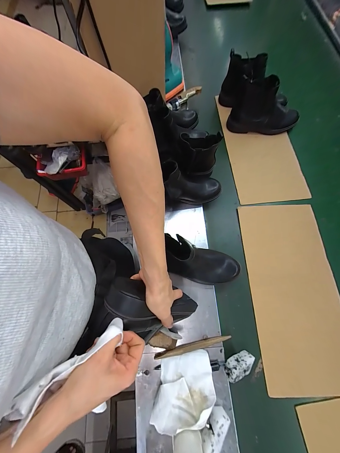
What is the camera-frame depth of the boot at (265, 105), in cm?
64.8
